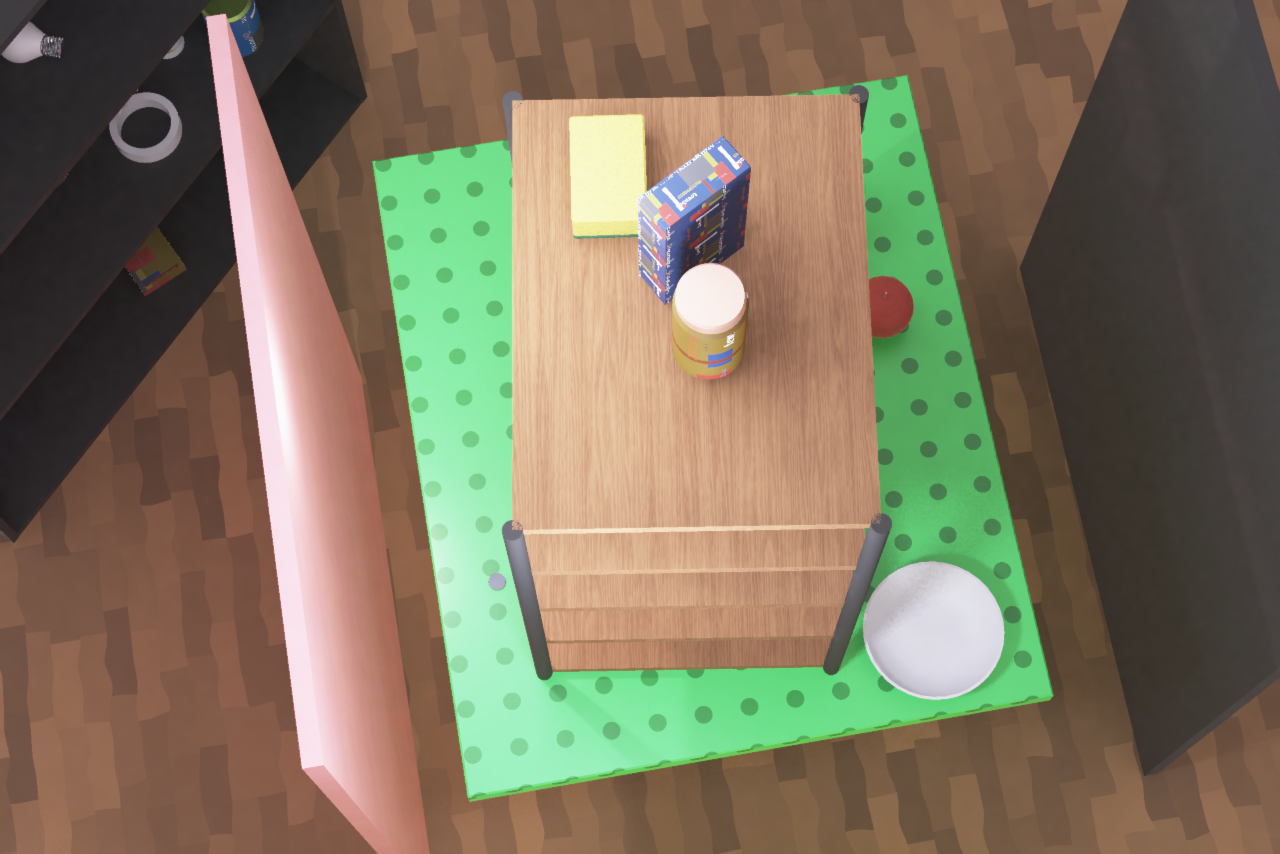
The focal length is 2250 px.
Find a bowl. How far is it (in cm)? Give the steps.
Pixel: (933, 630)
Edges: (933, 562), (933, 699)
Size in the image = 699 - 562 = 137 px
Real size ≈ 15.3 cm
Depth = focal length * real size / size in the image = 2250 * 15.3 / 137 = 251.3 cm
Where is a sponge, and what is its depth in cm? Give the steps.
Pixel: (607, 174)
Edges: (606, 115), (610, 237)
Size in the image = sqrt((610 - 606)^2 + (237 - 115)^2) = 122 px
Real size ≈ 11.1 cm
Depth = focal length * real size / size in the image = 2250 * 11.1 / 122 = 204.7 cm
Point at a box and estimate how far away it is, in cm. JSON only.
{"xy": [693, 217], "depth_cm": 186.3}
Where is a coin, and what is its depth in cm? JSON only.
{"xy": [497, 581], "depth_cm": 252.9}
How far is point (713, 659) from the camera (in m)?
2.487
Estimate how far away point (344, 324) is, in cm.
343.4
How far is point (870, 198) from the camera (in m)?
2.674
